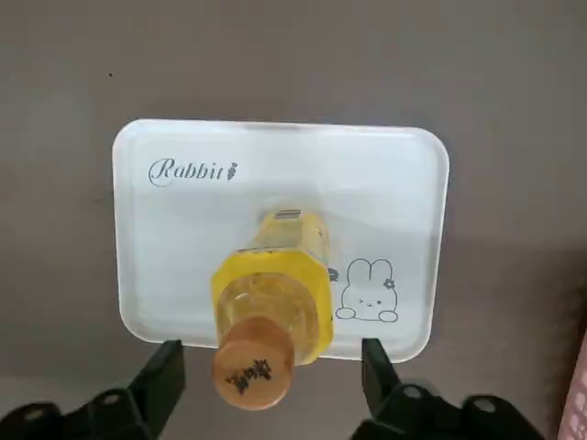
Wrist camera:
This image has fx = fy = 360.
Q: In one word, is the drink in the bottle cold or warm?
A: Unknown
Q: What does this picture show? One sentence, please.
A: Seen from above, a bottle with a yellow label and an orange cap stands on a white tray printed with a cartoon rabbit, with two black gripper fingers at the bottom of the view.
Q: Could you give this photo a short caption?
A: A yellow-labeled bottle with an orange cap sits on a white rabbit-themed tray.
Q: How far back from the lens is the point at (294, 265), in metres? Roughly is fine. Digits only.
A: 0.17
